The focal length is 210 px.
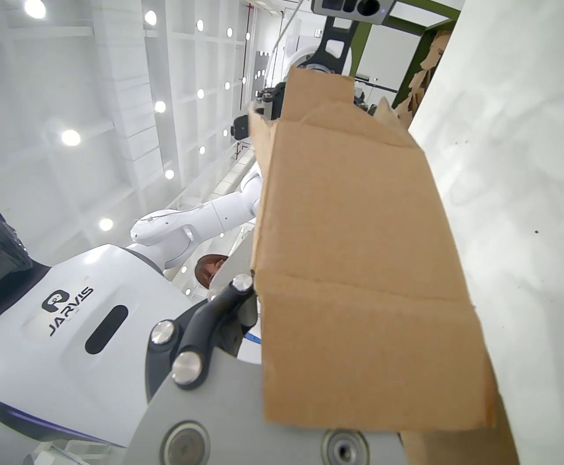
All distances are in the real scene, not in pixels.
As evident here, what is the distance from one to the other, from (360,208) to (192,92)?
5818mm

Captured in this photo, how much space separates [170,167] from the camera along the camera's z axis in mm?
4820

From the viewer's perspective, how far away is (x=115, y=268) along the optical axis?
337 millimetres

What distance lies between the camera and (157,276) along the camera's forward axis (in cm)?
37.6

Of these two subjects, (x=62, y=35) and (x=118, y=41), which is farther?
(x=118, y=41)

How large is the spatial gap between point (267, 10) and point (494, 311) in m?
7.928

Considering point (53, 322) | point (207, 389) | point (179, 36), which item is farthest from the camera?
point (179, 36)

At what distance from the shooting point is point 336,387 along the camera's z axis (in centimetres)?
4.9

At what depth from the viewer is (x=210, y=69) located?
4.976m

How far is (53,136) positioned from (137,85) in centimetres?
167.6

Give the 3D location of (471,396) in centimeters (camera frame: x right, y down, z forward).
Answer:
(5.4, 4.8, 4.9)

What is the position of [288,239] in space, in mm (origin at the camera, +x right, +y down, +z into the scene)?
(4, 5, 67)

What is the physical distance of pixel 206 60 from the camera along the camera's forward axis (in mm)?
4790

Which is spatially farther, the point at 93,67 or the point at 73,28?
the point at 93,67

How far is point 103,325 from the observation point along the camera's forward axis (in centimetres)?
27.7

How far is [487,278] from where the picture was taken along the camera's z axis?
21.3 centimetres

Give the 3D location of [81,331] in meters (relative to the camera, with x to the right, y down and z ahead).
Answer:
(-0.252, 0.144, 0.256)

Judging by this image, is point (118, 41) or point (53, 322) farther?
point (118, 41)

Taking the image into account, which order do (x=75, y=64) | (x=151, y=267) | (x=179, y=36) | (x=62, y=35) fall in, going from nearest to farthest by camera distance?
(x=151, y=267) < (x=62, y=35) < (x=75, y=64) < (x=179, y=36)

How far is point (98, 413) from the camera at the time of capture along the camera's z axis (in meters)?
0.238

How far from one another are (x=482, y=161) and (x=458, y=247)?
11.7 cm

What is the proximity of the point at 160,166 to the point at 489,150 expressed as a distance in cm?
525.3

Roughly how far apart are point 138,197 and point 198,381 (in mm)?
5037
